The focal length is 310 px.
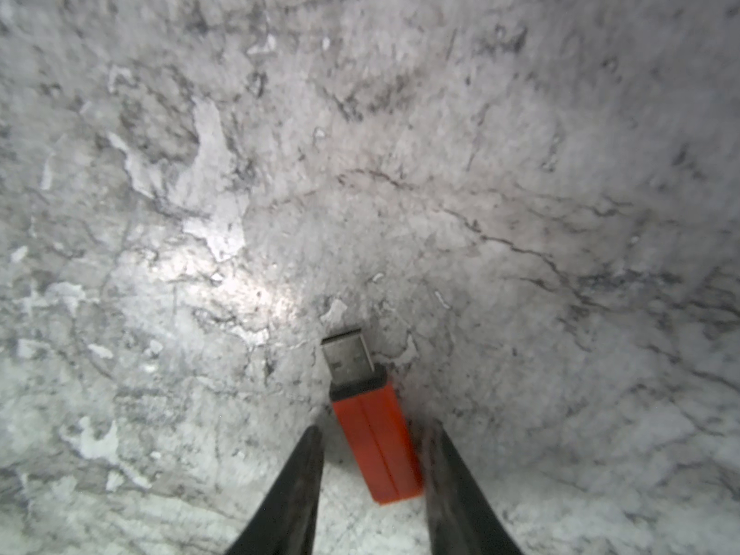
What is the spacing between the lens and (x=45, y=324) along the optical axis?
0.296 feet

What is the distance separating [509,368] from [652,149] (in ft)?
0.203

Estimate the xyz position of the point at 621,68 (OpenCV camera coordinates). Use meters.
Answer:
(0.057, -0.044, 0.068)

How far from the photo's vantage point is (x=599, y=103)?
0.230ft

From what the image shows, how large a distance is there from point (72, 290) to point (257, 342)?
52 mm

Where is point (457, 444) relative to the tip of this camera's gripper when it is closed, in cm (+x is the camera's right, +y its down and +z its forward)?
(2.5, 0.0, 0.1)

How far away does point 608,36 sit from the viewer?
67 millimetres

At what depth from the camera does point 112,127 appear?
2.97 inches

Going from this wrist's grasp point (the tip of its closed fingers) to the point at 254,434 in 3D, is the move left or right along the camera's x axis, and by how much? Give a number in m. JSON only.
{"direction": "left", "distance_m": 0.038}

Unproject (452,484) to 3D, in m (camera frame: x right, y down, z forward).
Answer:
(0.020, 0.046, 0.075)

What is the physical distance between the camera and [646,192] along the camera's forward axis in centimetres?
7.5

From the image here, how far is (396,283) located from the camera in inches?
3.30

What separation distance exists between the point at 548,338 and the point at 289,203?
78mm

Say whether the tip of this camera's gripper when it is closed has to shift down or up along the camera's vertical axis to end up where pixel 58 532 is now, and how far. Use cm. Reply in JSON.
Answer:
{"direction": "down", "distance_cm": 3.5}

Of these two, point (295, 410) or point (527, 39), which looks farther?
point (295, 410)

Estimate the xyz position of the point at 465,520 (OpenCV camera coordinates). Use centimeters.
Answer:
(2.0, 4.7, 6.5)

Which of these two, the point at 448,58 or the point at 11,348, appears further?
the point at 11,348

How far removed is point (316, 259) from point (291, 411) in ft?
0.150

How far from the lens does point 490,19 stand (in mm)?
67

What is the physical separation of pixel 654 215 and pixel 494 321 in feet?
0.151

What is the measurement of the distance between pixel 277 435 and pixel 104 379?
54 mm

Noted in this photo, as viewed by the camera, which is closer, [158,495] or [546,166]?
[546,166]

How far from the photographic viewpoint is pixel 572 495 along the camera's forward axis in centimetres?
10.1

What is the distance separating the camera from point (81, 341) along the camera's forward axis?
9.1 centimetres

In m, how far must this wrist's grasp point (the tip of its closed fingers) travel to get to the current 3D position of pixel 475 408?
0.032
